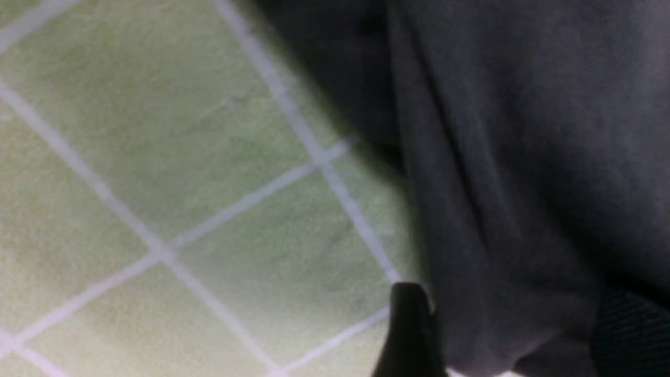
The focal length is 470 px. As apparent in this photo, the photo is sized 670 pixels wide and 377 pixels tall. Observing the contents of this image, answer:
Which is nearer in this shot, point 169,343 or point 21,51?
point 21,51

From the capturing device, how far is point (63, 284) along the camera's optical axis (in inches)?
4.48

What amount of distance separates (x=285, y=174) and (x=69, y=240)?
0.051 meters

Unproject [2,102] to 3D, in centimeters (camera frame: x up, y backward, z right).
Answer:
(1.9, -9.3, -6.7)

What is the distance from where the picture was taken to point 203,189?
11.0cm

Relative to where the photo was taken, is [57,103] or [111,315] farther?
[111,315]

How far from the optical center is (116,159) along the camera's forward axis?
0.103m

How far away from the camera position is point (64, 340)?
121 mm

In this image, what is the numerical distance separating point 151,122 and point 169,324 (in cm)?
5.5

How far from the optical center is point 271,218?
11.8 cm

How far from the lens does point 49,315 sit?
0.383ft

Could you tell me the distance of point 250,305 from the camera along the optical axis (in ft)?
0.420

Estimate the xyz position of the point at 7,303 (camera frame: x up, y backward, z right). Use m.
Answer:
(-0.025, -0.113, -0.080)

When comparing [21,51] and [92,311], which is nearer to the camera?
[21,51]

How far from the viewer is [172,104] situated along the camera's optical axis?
0.101 meters

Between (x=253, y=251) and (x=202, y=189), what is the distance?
0.021m

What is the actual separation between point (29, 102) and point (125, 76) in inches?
0.77

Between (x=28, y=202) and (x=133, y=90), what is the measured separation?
1.37 inches

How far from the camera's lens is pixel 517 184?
0.126 m

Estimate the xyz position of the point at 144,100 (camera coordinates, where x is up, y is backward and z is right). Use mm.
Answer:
(20, -99, -42)
